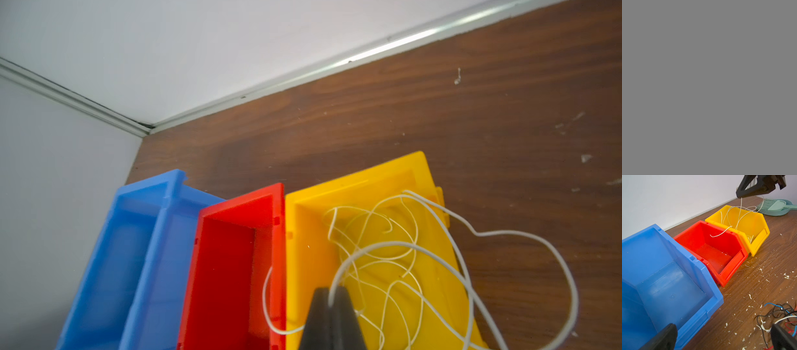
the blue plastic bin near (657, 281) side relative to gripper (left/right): left
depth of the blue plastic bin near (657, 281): 0.287 m
